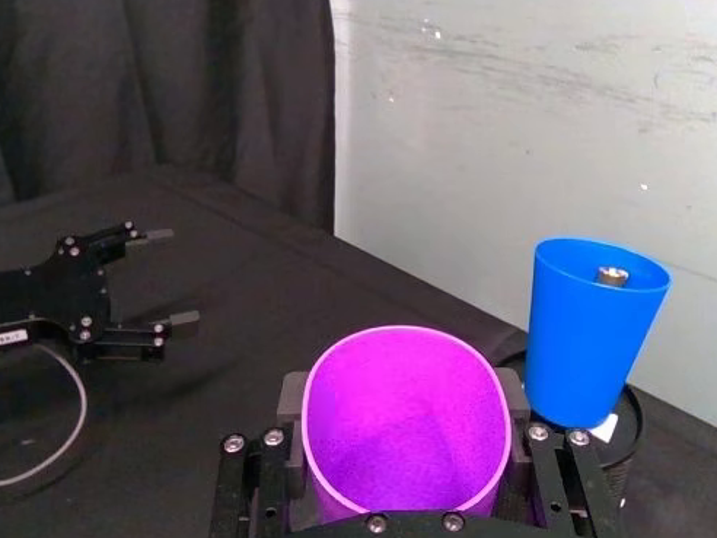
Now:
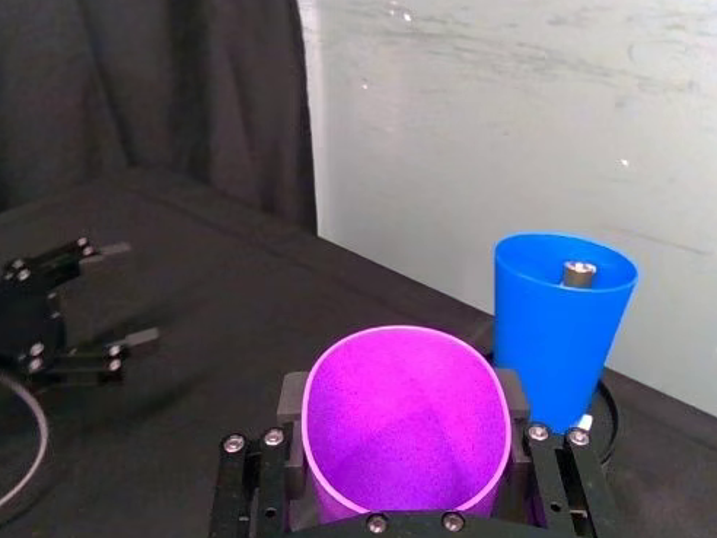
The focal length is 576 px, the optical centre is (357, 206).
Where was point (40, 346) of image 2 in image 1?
[88, 319]
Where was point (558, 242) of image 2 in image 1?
[593, 248]
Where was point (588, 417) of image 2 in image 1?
[612, 420]
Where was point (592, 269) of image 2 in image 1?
[624, 274]
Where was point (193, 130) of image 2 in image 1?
[221, 131]
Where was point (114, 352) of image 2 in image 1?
[158, 329]
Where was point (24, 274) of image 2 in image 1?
[75, 251]
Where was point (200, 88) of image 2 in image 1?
[231, 91]
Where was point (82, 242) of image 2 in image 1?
[128, 226]
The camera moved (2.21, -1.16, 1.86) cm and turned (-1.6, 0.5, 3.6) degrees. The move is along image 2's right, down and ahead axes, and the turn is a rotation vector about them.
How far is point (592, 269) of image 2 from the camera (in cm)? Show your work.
Same point in image 1: (624, 274)
Lens distortion: small
Corrected for the turn = (624, 274) rotated by (1.6, -0.5, -3.6) degrees = (620, 241)
Disparity in x = 620 - 592 = 28 px
Pixels from centre = 620 - 357 = 263 px
Depth = (focal length × move right - pixels from centre × move ahead) / disparity = (576 × 2.21 - 263 × 1.86) / 28 = (1272.96 - 489.18) / 28 = 783.78 / 28 = 28.0 cm
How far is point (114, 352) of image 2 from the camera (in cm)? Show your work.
Same point in image 1: (158, 329)
Lens distortion: small
Corrected for the turn = (158, 329) rotated by (1.6, -0.5, -3.6) degrees = (161, 325)
Disparity in x = 161 - 114 = 47 px
Pixels from centre = 161 - 357 = -196 px
Depth = (focal length × move right - pixels from centre × move ahead) / disparity = (576 × 2.21 - (-196) × 1.86) / 47 = (1272.96 - (-364.56)) / 47 = 1637.52 / 47 = 34.8 cm
